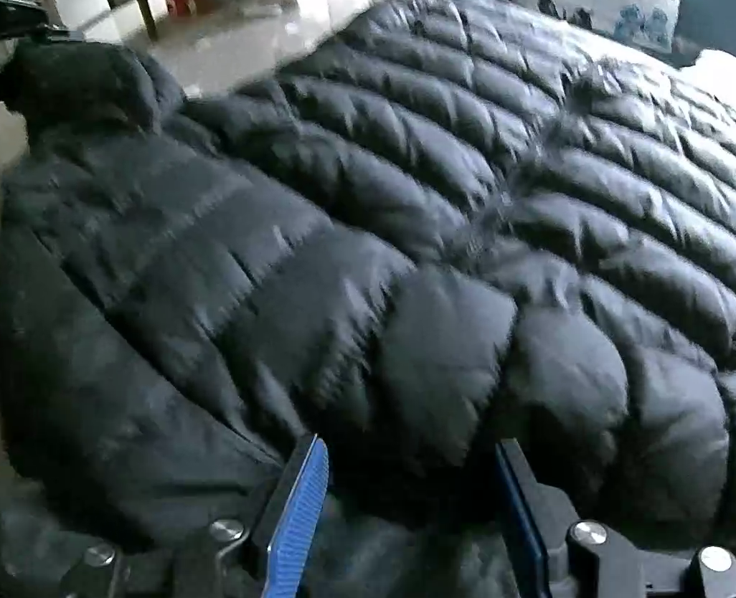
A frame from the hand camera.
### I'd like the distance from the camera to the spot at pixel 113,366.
13.2 centimetres

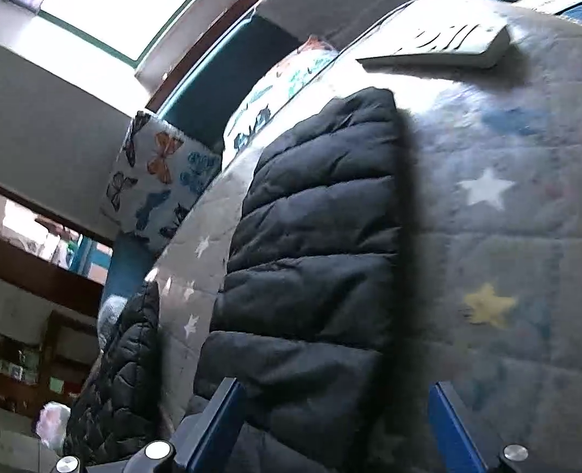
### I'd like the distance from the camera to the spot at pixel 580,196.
10.2 centimetres

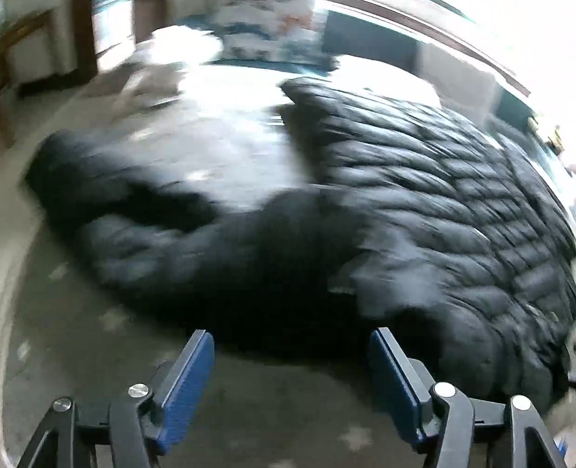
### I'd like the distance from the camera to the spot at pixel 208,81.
53.4 centimetres

